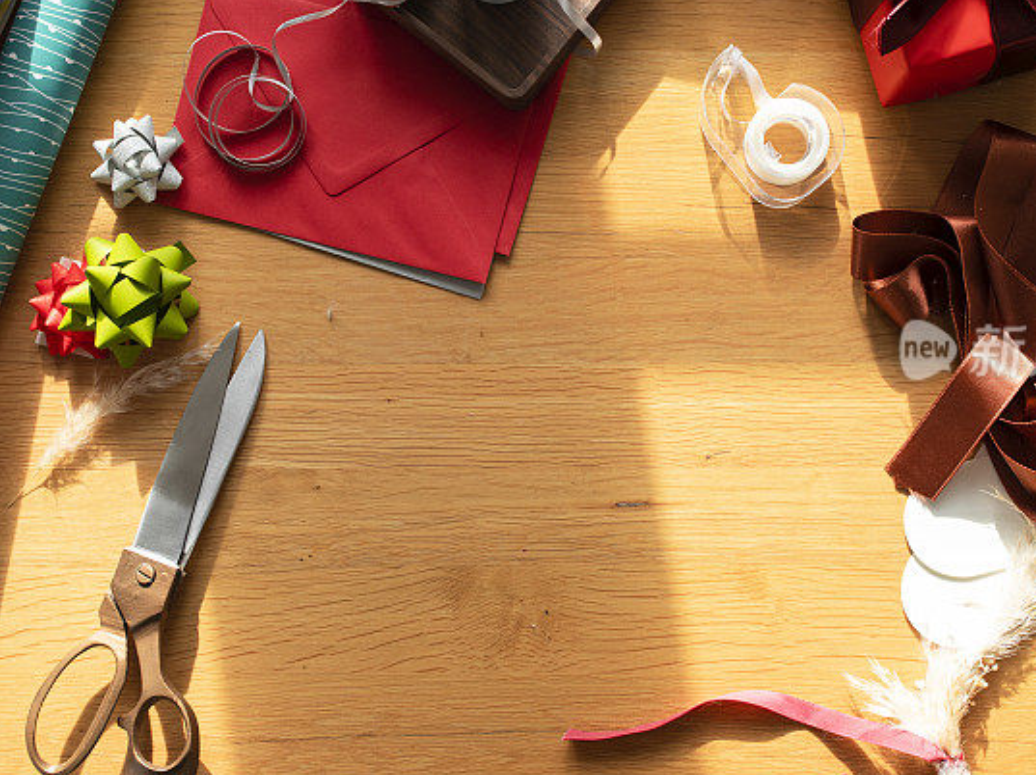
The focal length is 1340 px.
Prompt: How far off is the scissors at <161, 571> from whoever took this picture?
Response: around 62.0 cm

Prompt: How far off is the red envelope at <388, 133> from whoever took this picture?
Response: around 66.9 cm

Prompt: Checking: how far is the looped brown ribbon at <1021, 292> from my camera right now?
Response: around 63.5 cm

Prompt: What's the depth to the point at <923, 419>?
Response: around 64.4 cm

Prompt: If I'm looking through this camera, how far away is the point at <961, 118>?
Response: around 68.0 cm

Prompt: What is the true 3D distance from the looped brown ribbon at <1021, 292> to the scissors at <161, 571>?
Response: around 42.4 cm

